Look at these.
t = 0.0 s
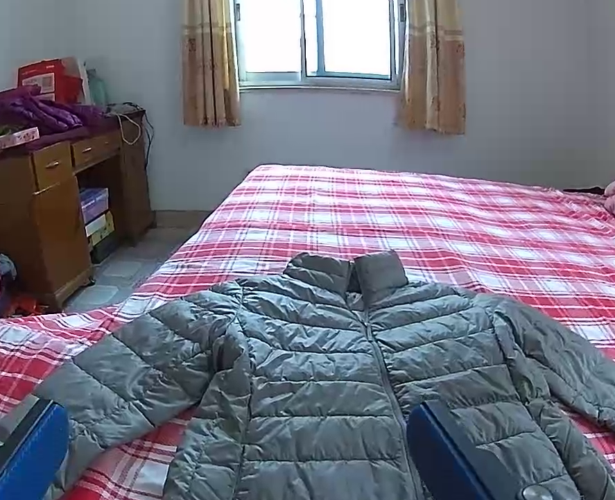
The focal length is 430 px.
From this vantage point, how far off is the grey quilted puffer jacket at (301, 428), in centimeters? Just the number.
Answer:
41.3
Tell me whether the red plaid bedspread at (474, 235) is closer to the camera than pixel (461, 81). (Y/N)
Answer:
Y
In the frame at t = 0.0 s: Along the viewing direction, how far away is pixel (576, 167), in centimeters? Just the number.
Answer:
227.9
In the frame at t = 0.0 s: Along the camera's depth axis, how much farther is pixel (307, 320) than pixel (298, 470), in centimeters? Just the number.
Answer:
24.1
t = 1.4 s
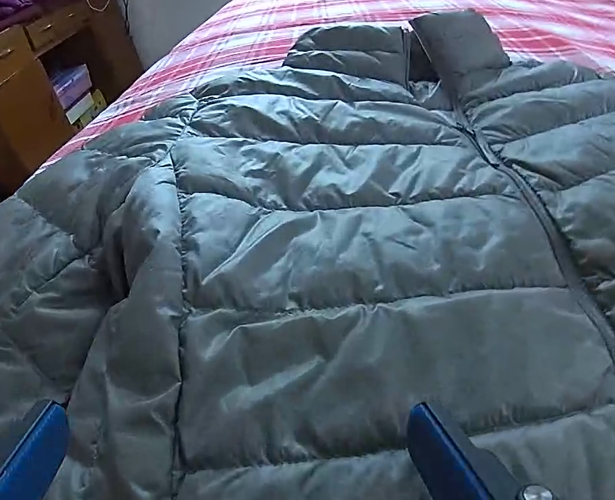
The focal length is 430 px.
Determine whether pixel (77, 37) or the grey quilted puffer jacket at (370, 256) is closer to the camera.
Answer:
grey quilted puffer jacket at (370, 256)
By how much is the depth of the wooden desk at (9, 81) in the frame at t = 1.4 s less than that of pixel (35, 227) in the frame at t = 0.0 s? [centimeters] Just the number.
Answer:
34.6
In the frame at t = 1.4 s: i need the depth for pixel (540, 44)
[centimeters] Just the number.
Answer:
44.9
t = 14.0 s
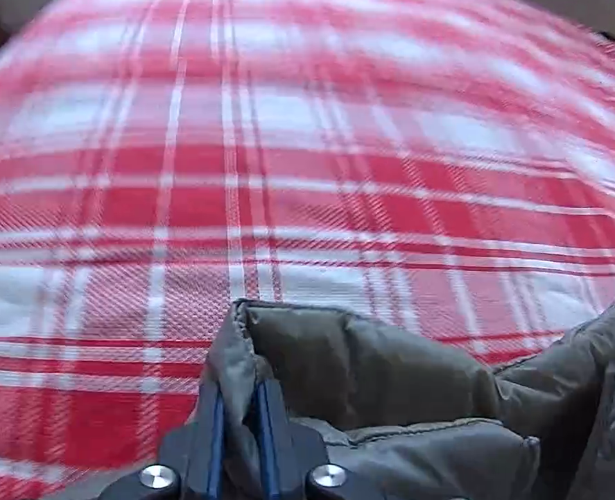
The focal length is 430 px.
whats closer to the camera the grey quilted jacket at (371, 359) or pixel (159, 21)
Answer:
grey quilted jacket at (371, 359)
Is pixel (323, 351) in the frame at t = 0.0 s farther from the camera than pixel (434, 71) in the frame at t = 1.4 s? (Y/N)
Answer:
Y
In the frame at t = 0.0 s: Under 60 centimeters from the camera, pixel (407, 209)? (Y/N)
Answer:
N
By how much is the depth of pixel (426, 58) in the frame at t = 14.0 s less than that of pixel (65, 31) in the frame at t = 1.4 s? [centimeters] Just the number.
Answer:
101.0
